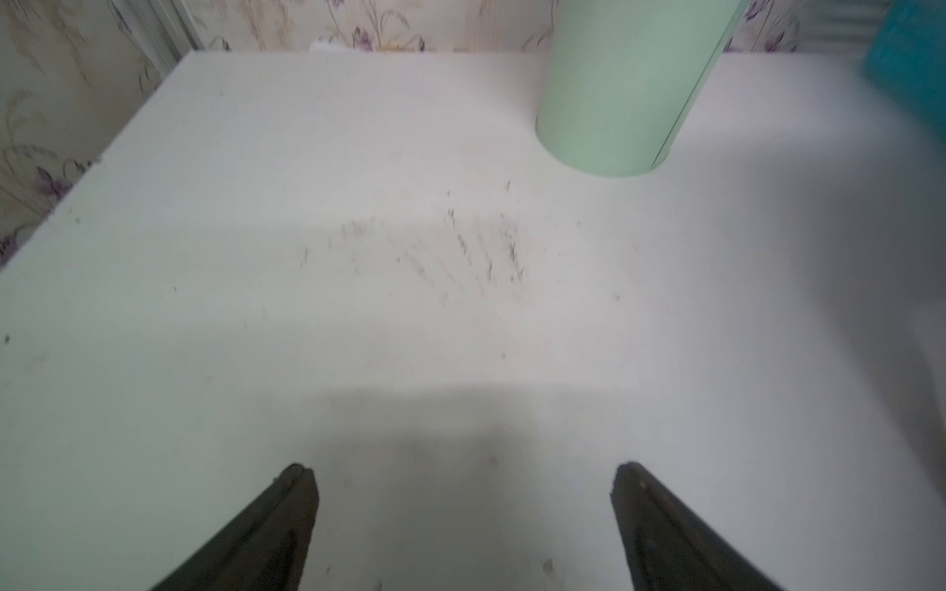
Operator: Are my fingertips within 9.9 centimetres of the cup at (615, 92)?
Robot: no
